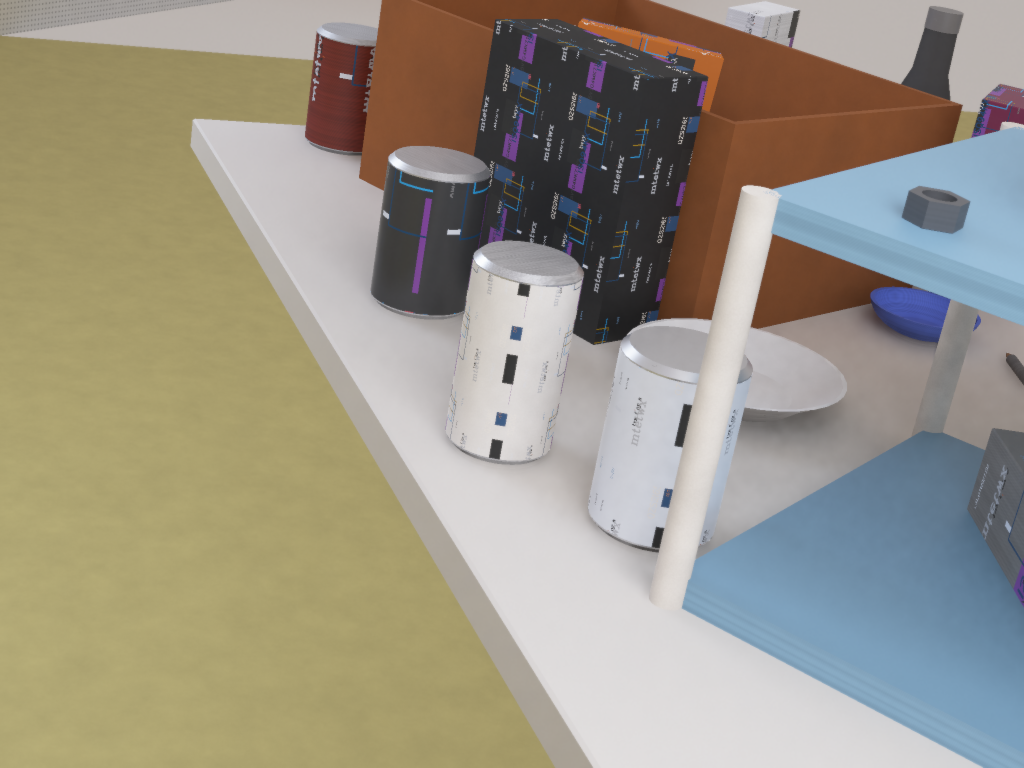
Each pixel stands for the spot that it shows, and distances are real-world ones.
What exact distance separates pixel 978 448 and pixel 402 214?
424mm

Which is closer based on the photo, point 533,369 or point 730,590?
point 730,590

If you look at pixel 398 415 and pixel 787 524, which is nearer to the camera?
pixel 787 524

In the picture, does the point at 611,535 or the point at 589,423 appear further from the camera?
the point at 589,423

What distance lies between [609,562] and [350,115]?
0.736 meters

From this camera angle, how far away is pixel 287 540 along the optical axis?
2705 mm

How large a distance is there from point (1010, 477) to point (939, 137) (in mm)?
496

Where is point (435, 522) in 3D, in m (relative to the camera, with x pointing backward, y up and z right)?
(-0.904, -0.078, -0.043)

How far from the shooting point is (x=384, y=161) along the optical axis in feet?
4.676

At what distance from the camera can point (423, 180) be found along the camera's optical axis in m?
1.120

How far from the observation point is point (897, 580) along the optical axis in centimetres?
87.8

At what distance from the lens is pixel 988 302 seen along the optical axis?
70.6cm

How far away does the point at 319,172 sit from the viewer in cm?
145.2

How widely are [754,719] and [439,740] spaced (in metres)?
1.557

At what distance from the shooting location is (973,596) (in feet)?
2.872

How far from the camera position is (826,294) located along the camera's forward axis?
131.1 centimetres

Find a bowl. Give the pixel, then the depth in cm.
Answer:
[912, 311], 134.3 cm

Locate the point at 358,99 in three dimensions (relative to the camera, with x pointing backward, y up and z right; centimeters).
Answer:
(-149.2, 26.3, -14.2)
